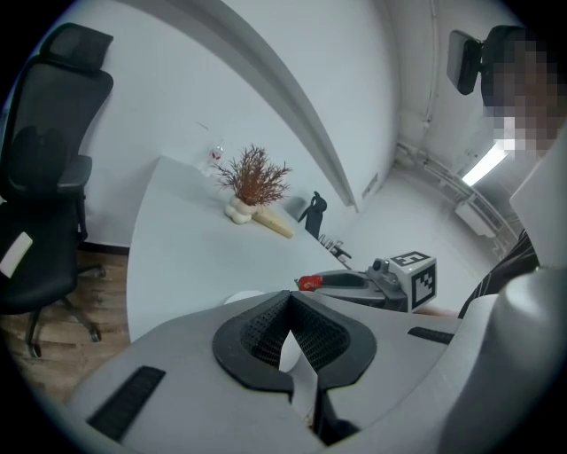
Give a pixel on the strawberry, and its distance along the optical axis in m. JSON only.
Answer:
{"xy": [310, 283], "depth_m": 0.185}

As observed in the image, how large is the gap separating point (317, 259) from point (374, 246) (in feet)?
8.903

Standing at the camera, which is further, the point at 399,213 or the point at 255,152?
the point at 399,213

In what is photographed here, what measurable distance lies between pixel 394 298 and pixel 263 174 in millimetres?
427

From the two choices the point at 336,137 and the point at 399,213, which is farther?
the point at 399,213

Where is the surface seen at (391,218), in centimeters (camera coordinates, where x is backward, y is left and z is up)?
(-256.0, -234.2, 17.6)

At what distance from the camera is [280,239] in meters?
0.591

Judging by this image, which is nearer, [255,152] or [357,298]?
[357,298]

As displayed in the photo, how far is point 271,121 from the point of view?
0.745m

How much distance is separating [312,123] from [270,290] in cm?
114.0

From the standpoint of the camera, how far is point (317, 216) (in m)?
1.435

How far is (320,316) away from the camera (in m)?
0.067

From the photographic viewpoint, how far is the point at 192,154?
0.603m

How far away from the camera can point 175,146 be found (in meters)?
0.519

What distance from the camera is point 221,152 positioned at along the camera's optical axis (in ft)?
2.075

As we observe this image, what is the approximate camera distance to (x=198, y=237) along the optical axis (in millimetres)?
287

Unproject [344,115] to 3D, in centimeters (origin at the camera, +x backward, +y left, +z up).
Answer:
(-87.3, -47.7, 91.8)

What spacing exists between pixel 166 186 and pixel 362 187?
251.6 centimetres
